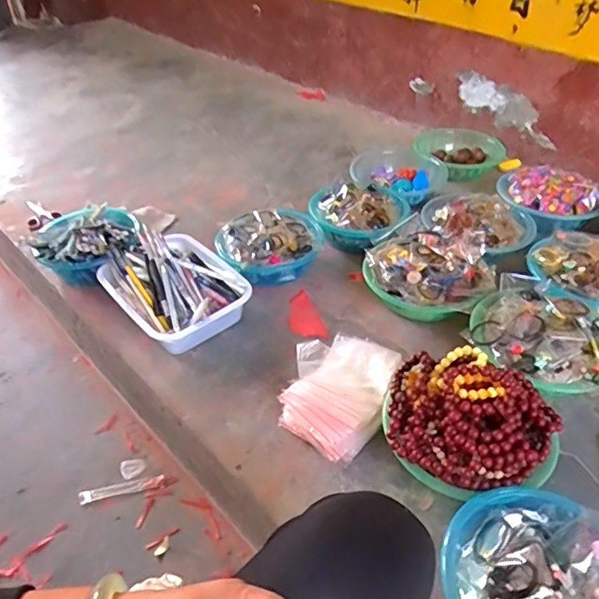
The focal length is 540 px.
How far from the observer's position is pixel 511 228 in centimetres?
117.5

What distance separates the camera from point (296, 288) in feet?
3.695

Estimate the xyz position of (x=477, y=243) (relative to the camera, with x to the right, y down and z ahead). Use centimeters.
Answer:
(35.3, -11.2, 106.8)

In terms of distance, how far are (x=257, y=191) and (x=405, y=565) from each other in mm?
1147

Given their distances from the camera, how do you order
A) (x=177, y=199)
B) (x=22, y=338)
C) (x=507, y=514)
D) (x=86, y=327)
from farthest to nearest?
1. (x=177, y=199)
2. (x=22, y=338)
3. (x=86, y=327)
4. (x=507, y=514)

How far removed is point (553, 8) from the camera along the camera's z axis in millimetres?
1294

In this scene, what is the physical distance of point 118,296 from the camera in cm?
103.1

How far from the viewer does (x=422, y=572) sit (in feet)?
1.619

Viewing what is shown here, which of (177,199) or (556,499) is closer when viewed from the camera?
(556,499)

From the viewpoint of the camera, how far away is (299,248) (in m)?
1.100

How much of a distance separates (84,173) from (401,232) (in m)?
1.061

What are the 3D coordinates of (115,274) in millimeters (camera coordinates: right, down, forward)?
(-370, -50, 1081)

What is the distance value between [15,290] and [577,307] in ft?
4.424

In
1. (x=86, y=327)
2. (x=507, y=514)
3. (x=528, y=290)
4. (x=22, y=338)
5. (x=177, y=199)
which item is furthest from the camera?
(x=177, y=199)

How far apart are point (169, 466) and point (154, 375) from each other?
0.667 ft

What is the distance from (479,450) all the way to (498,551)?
4.66 inches

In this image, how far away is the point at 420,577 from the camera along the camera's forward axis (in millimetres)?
492

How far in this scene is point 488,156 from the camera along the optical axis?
149.6 cm

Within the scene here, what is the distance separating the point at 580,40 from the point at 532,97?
0.543 feet

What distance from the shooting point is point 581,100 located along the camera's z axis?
133.9cm

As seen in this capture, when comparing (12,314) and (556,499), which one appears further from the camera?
(12,314)

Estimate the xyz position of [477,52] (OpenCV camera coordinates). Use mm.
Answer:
(490, -679, 1475)

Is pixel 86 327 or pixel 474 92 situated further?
pixel 474 92
